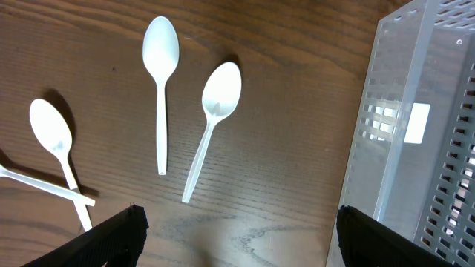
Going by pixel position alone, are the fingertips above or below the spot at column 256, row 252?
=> above
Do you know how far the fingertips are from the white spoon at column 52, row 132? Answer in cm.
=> 25.9 cm
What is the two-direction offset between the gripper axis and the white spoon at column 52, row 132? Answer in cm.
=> left 20.0 cm / down 3.9 cm
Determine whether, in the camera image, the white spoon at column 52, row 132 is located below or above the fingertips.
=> above
